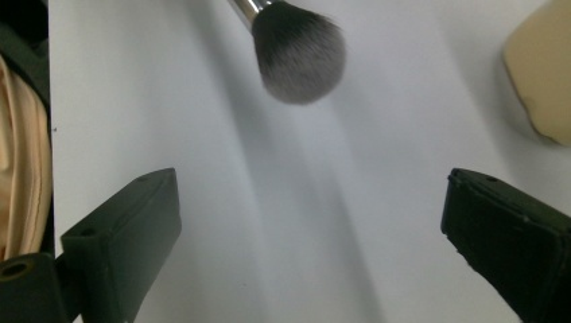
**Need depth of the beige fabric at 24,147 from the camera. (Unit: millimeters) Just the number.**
224

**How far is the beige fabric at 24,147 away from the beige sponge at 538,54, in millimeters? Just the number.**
354

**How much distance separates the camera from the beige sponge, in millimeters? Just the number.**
166

